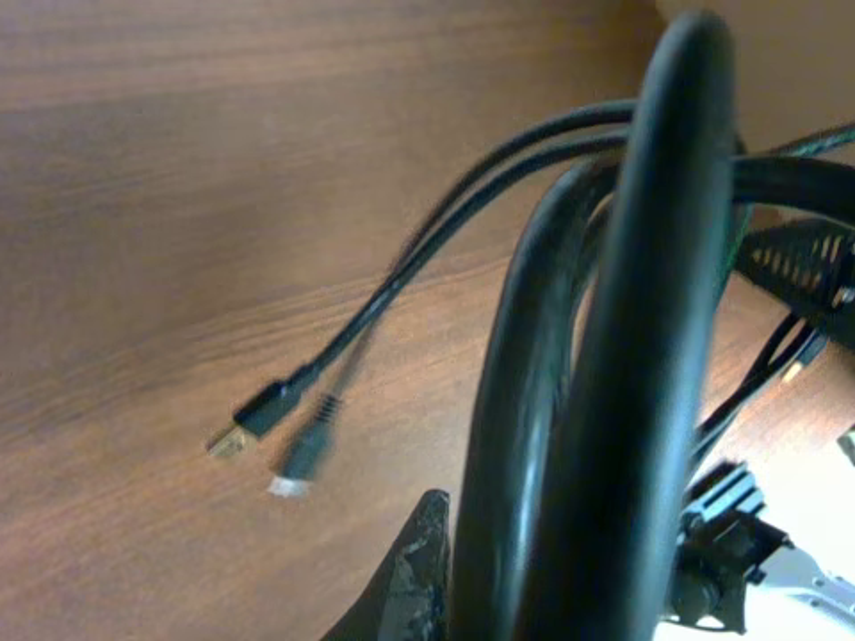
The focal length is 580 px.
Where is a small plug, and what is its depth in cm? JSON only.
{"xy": [312, 444], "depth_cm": 49.9}
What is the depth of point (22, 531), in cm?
39.8
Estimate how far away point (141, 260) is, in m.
0.49
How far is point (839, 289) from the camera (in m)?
0.26
